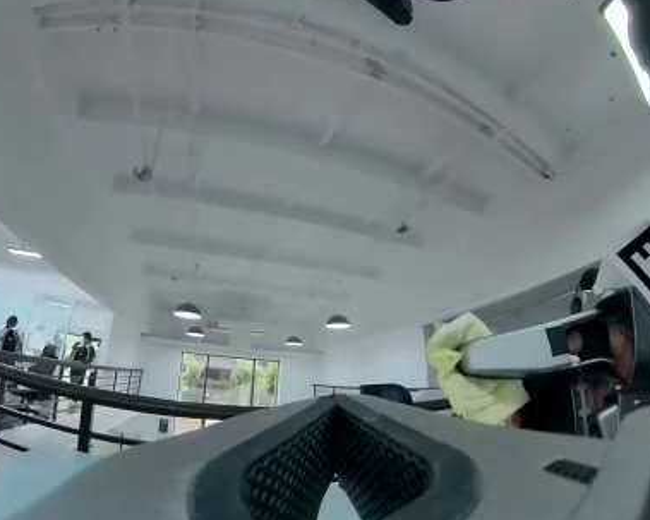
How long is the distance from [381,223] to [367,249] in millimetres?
734

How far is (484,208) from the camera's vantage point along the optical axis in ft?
13.665

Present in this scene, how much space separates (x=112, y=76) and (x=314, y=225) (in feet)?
12.117

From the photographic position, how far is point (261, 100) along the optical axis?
2434 mm

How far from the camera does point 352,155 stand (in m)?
3.237

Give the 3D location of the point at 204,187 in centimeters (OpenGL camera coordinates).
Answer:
(-185.6, 116.7, -366.6)

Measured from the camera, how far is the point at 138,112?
84.26 inches

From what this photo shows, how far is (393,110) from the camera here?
2.626 meters

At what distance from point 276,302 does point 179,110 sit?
18.189 ft

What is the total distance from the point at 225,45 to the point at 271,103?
0.780 metres

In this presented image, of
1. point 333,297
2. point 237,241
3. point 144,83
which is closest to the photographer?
point 144,83

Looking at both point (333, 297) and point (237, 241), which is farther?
point (333, 297)

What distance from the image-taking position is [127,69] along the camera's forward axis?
5.695ft

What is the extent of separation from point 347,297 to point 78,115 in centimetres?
681.7

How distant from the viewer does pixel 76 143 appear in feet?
6.831

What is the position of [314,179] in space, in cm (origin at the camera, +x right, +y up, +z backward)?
(-13.3, 119.6, -372.8)

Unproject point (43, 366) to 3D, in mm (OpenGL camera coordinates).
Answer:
(-3956, -1538, -2137)

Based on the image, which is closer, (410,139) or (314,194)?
(410,139)

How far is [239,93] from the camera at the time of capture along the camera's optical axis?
7.592 ft

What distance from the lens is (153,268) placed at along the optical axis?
205.56 inches

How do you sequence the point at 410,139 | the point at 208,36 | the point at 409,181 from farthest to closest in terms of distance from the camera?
the point at 409,181
the point at 410,139
the point at 208,36

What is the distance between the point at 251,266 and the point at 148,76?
4.207 m

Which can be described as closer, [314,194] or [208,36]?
[208,36]
